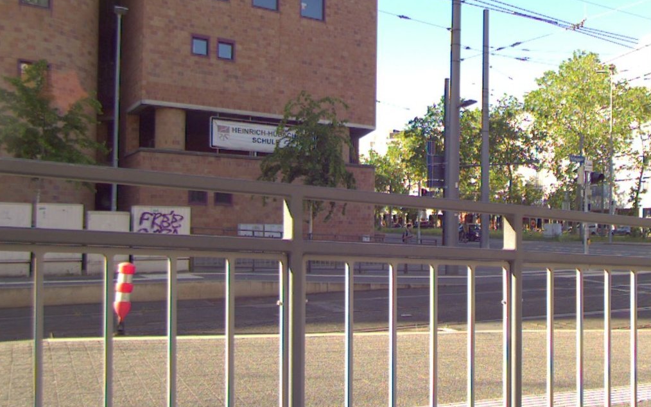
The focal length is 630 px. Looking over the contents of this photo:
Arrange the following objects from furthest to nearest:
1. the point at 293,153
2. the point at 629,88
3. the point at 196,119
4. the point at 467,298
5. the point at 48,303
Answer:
the point at 629,88, the point at 196,119, the point at 293,153, the point at 467,298, the point at 48,303

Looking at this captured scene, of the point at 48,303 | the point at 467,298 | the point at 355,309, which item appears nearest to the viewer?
the point at 355,309

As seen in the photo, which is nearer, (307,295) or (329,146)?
(307,295)

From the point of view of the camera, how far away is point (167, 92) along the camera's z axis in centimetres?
2966

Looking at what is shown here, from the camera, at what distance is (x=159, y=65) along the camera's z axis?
29501 millimetres

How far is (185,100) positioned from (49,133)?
315 inches

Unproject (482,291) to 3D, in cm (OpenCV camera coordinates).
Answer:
(301, 162, 1180)

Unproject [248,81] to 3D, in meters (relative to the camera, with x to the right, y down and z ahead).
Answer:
(-3.62, -5.70, 31.38)

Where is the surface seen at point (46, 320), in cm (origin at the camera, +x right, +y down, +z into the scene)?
(-356, 146, 863)

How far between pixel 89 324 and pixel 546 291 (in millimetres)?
8232

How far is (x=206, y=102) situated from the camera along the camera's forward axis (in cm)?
3047

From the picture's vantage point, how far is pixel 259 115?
107 feet

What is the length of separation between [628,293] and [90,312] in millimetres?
9418

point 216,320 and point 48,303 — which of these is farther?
point 48,303

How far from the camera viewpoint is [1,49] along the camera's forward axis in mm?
26832

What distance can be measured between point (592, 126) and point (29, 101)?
54267 millimetres

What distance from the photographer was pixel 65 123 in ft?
75.1

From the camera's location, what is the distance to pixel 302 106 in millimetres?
26590

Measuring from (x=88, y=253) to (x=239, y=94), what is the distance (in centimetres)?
1882

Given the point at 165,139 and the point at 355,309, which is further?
the point at 165,139

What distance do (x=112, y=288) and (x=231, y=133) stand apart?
2398 centimetres

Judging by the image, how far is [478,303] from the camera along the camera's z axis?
33.5ft

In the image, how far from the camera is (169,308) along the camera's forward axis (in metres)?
9.65
